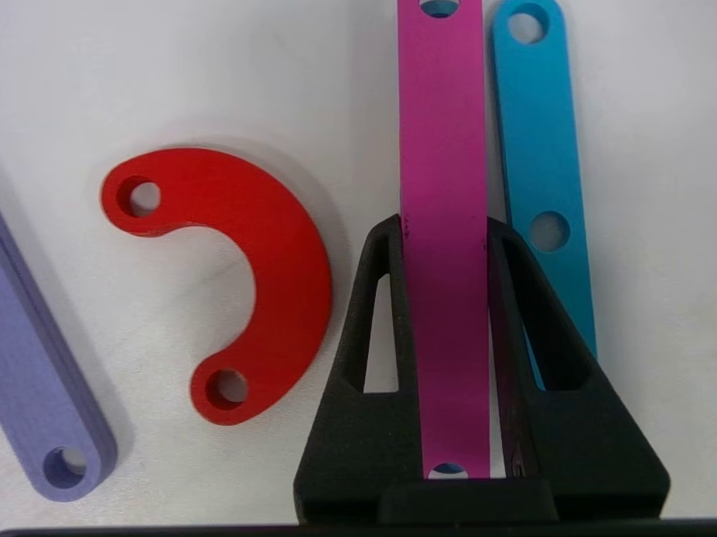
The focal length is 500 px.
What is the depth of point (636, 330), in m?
0.128
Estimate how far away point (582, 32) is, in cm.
12.9
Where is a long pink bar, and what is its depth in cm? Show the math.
Pixel: (442, 41)
Edges: (404, 230), (486, 228)
Size in pixels = √((486 - 404)² + (230 - 228)²) = 82 px
Physical size ≈ 1.8 cm
Depth = focal length × physical size / size in pixels = 500 × 1.8 / 82 = 11.0 cm
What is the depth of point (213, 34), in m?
0.127
